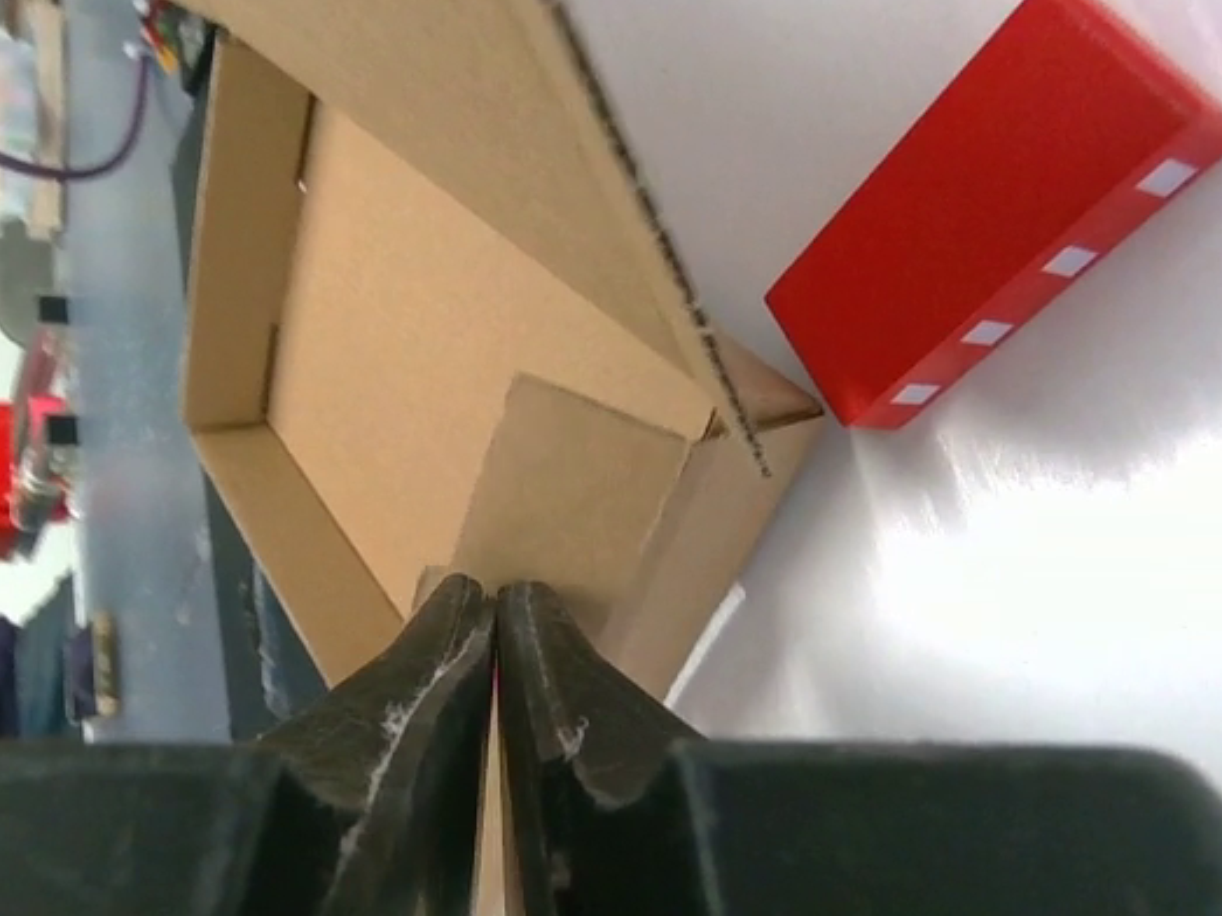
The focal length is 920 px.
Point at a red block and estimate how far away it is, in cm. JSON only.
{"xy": [994, 202], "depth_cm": 11.9}
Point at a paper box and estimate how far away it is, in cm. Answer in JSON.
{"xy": [372, 260], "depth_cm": 26.7}
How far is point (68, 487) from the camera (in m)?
0.855
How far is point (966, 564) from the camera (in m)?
0.137
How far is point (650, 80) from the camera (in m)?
0.192
